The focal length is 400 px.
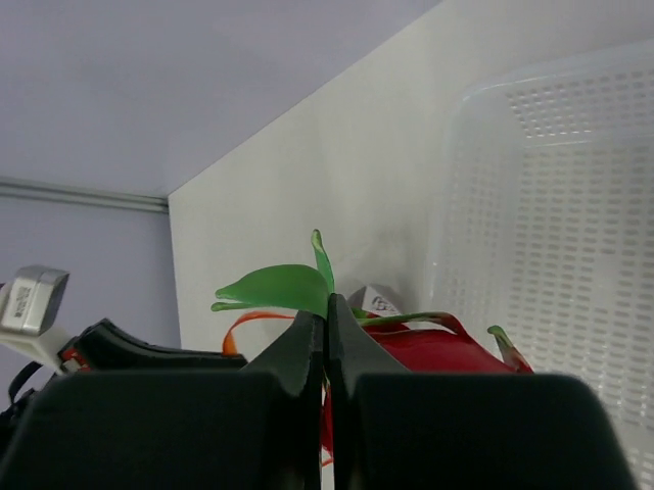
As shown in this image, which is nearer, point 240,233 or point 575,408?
point 575,408

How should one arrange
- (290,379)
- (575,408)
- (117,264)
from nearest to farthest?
(575,408)
(290,379)
(117,264)

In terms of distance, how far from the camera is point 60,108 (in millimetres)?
584

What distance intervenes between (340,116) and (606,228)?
0.380 metres

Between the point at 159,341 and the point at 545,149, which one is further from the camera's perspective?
the point at 159,341

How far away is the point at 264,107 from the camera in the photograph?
67.0 centimetres

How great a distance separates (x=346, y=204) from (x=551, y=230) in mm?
275

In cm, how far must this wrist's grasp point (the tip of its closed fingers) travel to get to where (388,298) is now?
39.4

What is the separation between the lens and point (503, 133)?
0.403m

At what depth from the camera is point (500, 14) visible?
448mm

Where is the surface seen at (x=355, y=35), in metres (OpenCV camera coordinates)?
(0.032, -0.289, 0.536)

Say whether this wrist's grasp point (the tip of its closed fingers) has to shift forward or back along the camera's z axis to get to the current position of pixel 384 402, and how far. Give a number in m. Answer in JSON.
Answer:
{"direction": "back", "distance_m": 0.117}

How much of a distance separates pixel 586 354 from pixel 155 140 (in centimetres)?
72.0

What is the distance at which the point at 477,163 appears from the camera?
1.320ft

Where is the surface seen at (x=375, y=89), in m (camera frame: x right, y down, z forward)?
(0.062, -0.225, 0.560)

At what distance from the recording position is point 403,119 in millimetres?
528

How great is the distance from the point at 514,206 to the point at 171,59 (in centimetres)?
46.8

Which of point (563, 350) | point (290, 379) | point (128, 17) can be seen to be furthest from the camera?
point (128, 17)

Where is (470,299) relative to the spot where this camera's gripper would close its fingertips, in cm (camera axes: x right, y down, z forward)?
(14.7, 3.3, 26.8)

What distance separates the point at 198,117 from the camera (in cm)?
67.1

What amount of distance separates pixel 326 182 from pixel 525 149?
0.945 feet

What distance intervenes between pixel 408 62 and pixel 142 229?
0.721m

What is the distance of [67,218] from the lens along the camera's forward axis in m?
0.830

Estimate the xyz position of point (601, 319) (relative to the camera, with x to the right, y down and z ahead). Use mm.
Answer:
(255, 66, 374)

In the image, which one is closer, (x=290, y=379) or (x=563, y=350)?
(x=290, y=379)

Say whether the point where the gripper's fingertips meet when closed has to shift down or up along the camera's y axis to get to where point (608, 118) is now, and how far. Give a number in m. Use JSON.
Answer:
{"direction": "up", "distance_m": 0.134}

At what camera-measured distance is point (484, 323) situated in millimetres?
442
